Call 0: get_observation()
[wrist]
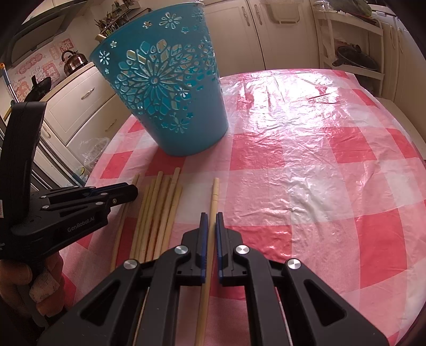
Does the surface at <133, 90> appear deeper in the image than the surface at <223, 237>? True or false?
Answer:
true
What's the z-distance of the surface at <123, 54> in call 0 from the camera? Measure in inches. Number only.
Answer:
3.5
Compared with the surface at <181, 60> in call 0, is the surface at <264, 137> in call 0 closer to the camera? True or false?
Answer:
false
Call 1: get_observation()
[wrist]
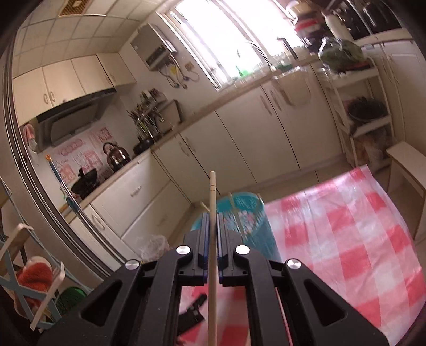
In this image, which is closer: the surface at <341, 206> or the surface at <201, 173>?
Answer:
surface at <341, 206>
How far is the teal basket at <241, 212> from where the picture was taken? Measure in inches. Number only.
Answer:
11.8
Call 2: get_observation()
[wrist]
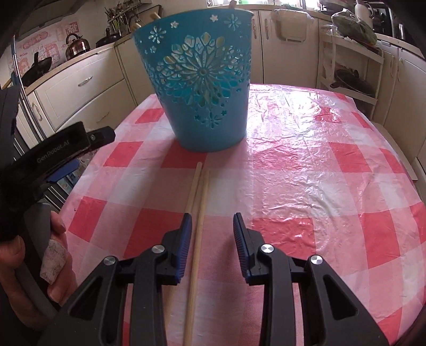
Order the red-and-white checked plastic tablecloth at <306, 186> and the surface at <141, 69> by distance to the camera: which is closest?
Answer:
red-and-white checked plastic tablecloth at <306, 186>
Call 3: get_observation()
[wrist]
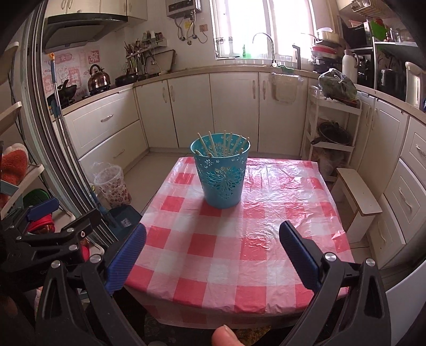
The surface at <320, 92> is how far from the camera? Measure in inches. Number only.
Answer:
29.9
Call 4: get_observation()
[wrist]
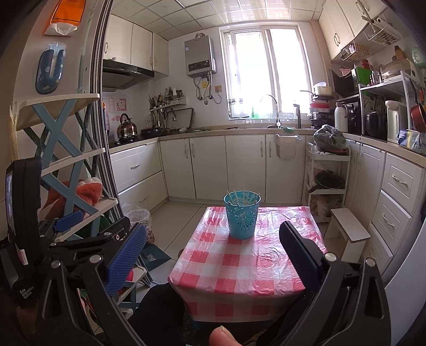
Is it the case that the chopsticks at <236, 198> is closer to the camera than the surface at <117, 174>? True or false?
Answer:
true
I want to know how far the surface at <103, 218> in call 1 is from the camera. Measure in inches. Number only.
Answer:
37.2
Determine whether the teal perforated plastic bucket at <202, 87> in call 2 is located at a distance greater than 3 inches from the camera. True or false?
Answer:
true
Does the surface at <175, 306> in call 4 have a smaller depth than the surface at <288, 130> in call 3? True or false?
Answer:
true
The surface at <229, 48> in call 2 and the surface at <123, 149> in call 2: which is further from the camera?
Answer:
surface at <123, 149> in call 2
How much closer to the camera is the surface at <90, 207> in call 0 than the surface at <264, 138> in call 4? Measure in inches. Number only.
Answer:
51.0
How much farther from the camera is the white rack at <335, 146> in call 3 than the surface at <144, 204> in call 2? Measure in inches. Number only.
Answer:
28.2
